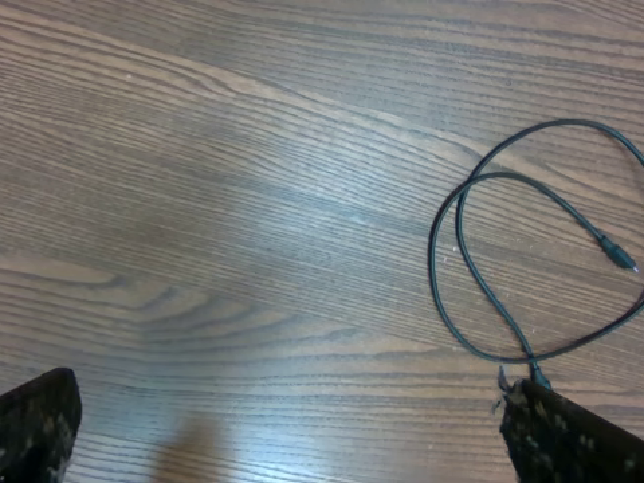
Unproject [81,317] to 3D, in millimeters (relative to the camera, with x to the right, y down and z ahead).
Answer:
(-175, 55, 307)

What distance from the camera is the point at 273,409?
1.100ft

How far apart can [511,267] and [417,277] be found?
0.079 m

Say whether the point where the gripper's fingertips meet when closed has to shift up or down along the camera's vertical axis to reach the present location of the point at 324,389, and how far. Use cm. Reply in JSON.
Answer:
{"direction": "down", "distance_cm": 8.2}

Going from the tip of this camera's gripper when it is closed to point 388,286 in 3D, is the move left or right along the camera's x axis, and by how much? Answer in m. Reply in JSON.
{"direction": "right", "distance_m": 0.057}

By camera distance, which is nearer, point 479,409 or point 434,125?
point 434,125

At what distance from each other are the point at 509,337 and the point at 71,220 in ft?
1.145

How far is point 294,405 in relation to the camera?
0.338m

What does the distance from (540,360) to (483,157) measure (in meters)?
0.174

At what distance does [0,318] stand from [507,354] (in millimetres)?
389

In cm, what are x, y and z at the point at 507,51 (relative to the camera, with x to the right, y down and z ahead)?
(14.3, -14.7, 34.3)

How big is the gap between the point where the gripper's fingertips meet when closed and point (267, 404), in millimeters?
259

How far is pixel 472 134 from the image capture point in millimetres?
344

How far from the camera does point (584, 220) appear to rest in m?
0.362

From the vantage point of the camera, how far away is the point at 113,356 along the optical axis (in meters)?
0.313

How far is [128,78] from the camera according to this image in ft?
0.984

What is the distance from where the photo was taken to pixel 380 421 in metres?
0.350

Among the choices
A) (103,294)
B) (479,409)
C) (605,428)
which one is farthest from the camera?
(479,409)

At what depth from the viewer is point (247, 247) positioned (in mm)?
322

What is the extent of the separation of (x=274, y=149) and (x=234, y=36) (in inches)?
3.34

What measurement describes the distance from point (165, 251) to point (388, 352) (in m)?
0.187

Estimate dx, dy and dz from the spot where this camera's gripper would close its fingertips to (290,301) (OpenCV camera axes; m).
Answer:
(-0.018, 0.011, 0.236)

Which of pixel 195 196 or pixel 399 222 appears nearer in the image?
pixel 195 196

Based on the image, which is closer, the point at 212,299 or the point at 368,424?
the point at 212,299

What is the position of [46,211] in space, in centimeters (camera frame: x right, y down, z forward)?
(-19.6, -2.1, 29.8)

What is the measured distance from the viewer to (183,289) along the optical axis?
1.040ft

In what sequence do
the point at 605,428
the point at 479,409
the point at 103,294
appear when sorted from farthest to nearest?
the point at 479,409, the point at 103,294, the point at 605,428
